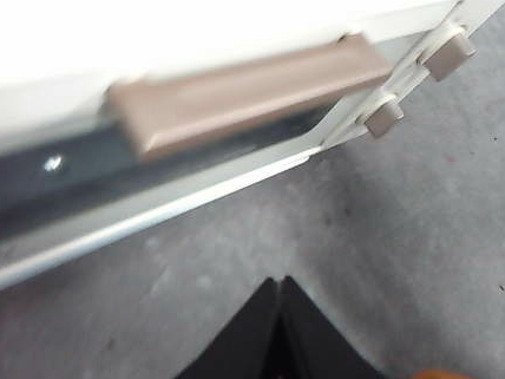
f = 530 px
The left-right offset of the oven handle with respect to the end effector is 0.014 metres to the left.
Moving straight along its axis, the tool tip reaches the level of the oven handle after 0.098 metres.
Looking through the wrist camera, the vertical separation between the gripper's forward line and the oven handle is 0.023 metres up.
